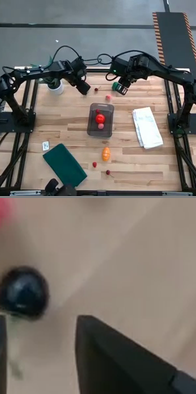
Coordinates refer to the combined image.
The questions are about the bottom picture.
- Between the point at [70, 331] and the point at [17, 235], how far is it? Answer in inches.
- 2 inches
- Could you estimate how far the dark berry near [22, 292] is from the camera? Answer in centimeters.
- 19 centimeters
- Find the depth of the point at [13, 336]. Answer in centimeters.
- 21 centimeters
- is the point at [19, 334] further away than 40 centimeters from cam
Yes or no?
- no
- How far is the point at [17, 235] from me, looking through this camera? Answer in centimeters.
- 20 centimeters
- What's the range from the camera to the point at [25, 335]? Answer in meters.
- 0.21 meters
